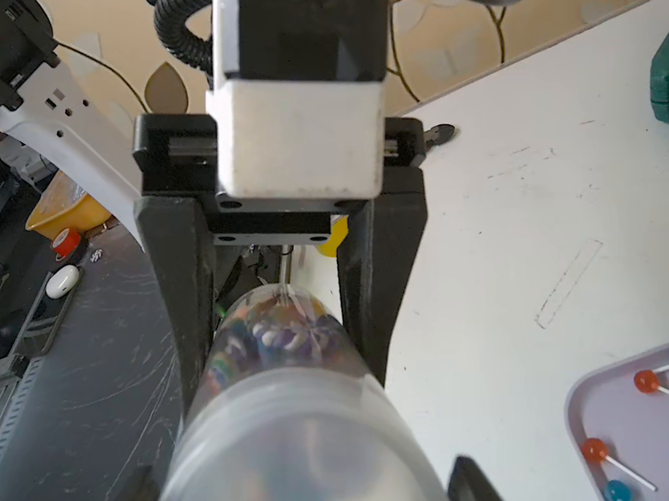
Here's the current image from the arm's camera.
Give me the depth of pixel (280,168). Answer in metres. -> Around 0.079 metres
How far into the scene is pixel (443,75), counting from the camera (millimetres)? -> Around 713 millimetres
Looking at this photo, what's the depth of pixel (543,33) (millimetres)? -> Around 672 millimetres
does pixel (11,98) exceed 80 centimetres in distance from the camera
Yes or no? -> No
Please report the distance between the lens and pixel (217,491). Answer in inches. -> Around 2.9 inches
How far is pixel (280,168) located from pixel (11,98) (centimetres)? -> Around 38.4 centimetres
